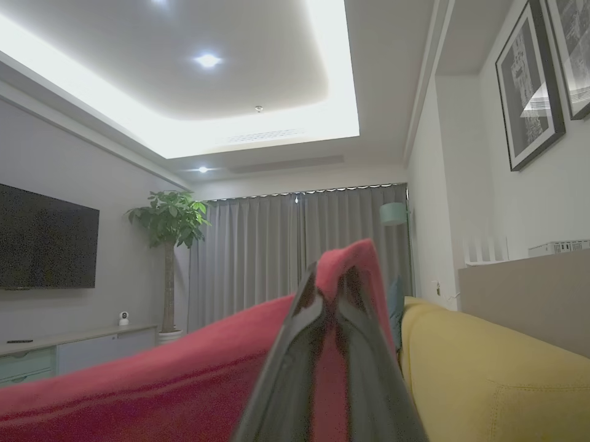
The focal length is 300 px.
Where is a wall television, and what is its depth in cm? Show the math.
Position in the image: (8, 233)
Endpoints: (17, 188), (17, 289)
Span in pixels = 289 - 188 = 101 px
Actual span: about 72.0 cm
Depth = focal length * actual span / span in pixels = 300 * 72.0 / 101 = 213.9 cm
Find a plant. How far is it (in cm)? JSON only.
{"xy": [168, 221], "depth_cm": 325.7}
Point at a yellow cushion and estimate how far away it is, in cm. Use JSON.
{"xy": [506, 375], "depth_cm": 53.8}
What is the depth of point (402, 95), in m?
2.512
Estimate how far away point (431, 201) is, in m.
2.376
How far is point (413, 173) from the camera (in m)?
3.191
